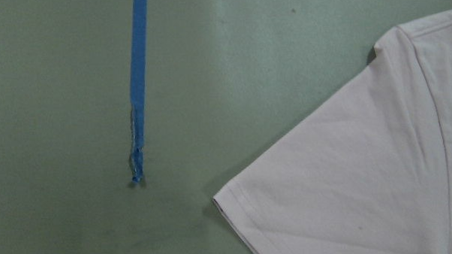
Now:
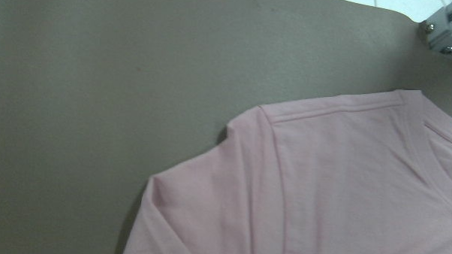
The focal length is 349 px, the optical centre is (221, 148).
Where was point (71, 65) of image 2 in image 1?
[244, 17]
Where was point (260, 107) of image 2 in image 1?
[398, 26]
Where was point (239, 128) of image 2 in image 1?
[385, 47]
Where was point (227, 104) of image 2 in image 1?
[370, 28]
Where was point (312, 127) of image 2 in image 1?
[442, 38]
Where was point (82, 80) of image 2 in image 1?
[256, 27]
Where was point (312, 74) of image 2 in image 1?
out of view
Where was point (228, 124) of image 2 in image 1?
[375, 45]
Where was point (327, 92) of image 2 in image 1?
[448, 6]
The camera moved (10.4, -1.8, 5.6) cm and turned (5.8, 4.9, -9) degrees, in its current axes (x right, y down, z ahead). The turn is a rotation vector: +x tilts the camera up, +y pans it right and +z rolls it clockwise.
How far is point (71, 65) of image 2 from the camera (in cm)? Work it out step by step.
In image 1: (244, 17)
Lens distortion: small
With the camera's turn undone = (244, 17) rotated by (-5.8, -4.9, 9) degrees = (231, 59)
Shift in x = 231 - 71 = 160 px
Pixels from centre = 231 - 221 = 10 px
Depth = (focal length * move right - pixels from centre * move ahead) / shift = (349 * 10.4 - 10 * 5.6) / 160 = (3629.6 - 56) / 160 = 3573.6 / 160 = 22.3 cm
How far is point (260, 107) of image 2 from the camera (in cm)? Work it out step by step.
In image 1: (398, 26)
Lens distortion: small
With the camera's turn undone = (398, 26) rotated by (-5.8, -4.9, 9) degrees = (371, 93)
Shift in x = 371 - 260 = 111 px
Pixels from centre = 371 - 221 = 150 px
Depth = (focal length * move right - pixels from centre * move ahead) / shift = (349 * 10.4 - 150 * 5.6) / 111 = (3629.6 - 840) / 111 = 2789.6 / 111 = 25.1 cm
